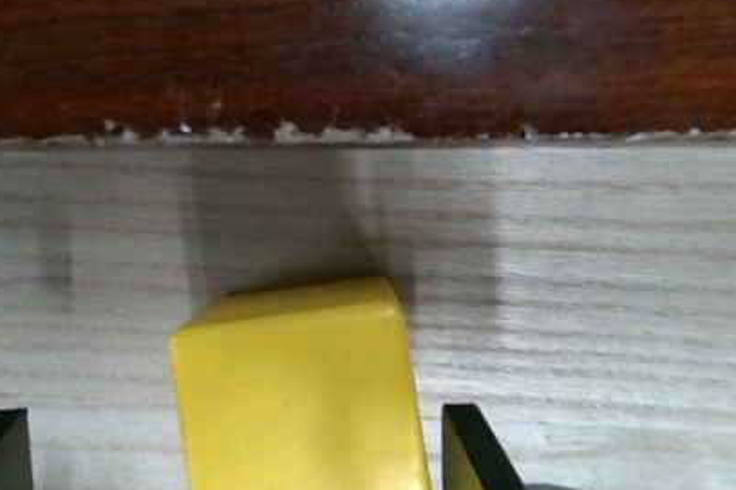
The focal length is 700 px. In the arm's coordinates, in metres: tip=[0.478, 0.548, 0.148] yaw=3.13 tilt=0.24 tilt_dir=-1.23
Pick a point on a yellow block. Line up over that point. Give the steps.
Yellow block: pixel (302, 418)
Where the gripper would land: (236, 418)
Error right in the image: about 0.017 m
Error up in the image: about 0.005 m
Image right, in the arm's axes = (cos(yaw), sin(yaw)) = (cos(3.13), sin(3.13)) = (-1.000, 0.012)
Image up, in the arm's axes = (-sin(yaw), cos(yaw)) = (-0.012, -1.000)
Move = error right * image right + error up * image up = 0.017 * (-1.000, 0.012) + 0.005 * (-0.012, -1.000) = (-0.017, -0.005) m
Target = tip + move = (0.478, 0.548) + (-0.017, -0.005) = (0.461, 0.543) m
Length of the move = sqrt((-0.017)^2 + (-0.005)^2) = 0.018 m
Already lined up (within 0.02 m)? 0.018 < 0.02, so yes
